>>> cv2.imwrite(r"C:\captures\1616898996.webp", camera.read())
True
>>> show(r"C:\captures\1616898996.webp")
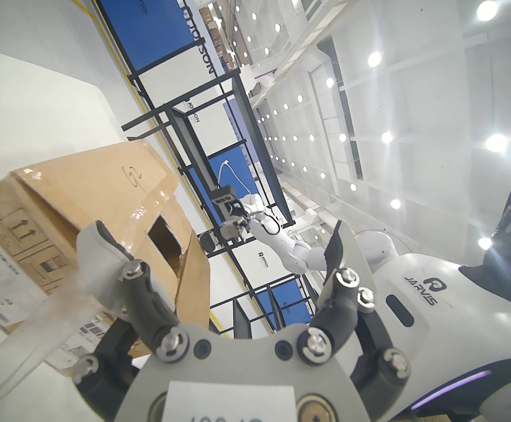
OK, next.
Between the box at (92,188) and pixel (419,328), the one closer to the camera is the box at (92,188).
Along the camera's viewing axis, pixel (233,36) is 463.6 centimetres out.
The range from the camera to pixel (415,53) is 262.5 centimetres.
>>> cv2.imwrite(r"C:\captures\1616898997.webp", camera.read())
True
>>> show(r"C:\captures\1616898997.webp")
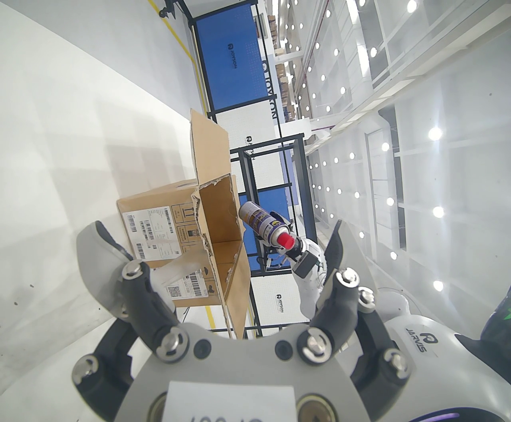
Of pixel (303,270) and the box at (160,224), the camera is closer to the box at (160,224).
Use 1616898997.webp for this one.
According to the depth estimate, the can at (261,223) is 50.4 centimetres from the camera.
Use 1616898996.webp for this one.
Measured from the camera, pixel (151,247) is 27.2 centimetres away.
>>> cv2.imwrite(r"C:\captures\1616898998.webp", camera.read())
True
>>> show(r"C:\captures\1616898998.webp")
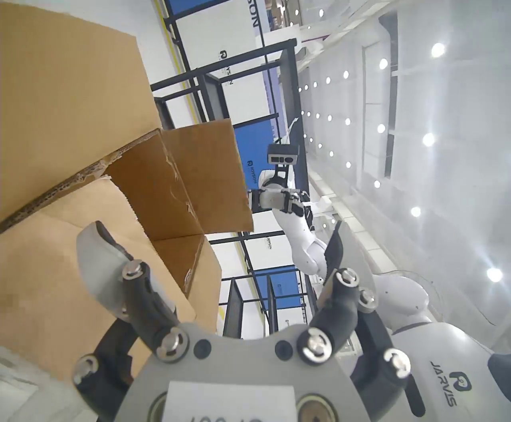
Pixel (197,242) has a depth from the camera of 40.7 centimetres.
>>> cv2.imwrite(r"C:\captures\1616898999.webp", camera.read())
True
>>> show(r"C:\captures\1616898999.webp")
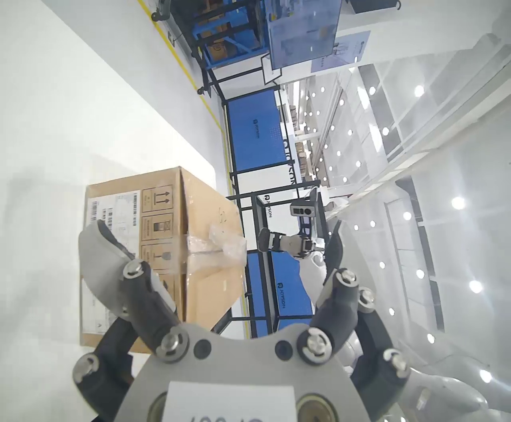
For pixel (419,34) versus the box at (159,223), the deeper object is pixel (419,34).
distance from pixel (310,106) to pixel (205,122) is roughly 364.6 centimetres
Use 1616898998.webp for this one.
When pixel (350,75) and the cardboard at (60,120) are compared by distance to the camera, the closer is the cardboard at (60,120).
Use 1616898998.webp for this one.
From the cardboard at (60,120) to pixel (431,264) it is 532.2 centimetres.
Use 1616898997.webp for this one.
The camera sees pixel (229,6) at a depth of 281.4 centimetres.
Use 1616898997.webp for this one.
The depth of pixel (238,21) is 284.4 centimetres.
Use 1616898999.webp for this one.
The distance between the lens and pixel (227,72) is 313.5 centimetres.
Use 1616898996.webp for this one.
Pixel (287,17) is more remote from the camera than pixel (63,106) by 322.0 centimetres.
